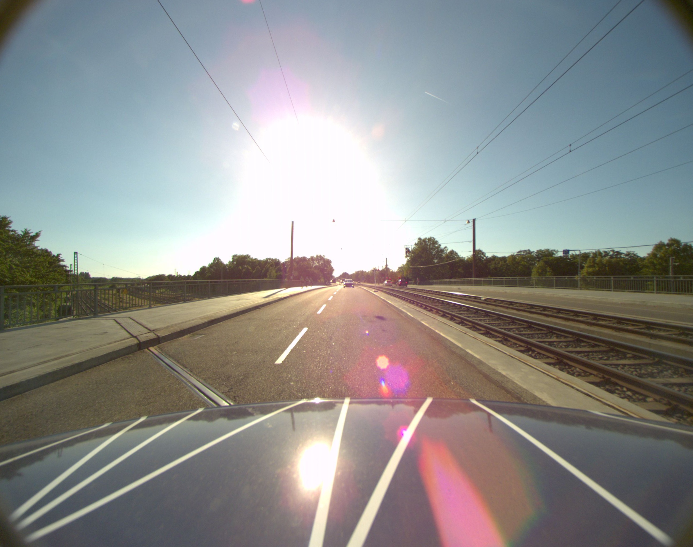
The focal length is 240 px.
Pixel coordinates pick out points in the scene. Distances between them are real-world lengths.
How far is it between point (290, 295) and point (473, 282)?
107 ft

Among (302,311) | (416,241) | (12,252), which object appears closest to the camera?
(302,311)

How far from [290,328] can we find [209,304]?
777 centimetres

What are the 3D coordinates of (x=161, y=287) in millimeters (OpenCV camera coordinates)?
(-9102, 567, 11863)

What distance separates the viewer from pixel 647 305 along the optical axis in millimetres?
12971

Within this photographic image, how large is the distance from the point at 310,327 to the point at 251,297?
11239mm

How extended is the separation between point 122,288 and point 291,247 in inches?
1267

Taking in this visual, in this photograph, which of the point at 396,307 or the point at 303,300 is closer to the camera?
the point at 396,307

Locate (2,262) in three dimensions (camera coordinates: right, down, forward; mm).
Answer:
(-28285, -1101, 19914)

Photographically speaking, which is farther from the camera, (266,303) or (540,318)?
(266,303)

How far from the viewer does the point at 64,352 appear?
16.6 ft

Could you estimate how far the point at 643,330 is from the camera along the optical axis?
6506 millimetres

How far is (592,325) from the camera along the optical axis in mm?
7406

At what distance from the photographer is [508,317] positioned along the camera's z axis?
8345 mm

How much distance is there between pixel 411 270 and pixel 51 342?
70972 millimetres

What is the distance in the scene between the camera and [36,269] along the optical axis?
2300cm

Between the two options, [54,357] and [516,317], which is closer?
[54,357]

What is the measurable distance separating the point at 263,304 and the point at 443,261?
64835mm

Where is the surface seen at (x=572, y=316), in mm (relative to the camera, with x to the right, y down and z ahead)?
(7912, 1426, 8584)

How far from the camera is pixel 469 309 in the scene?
33.1 feet

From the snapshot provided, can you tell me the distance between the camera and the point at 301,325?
329 inches

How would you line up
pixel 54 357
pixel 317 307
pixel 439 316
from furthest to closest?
pixel 317 307
pixel 439 316
pixel 54 357

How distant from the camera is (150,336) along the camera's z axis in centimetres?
630
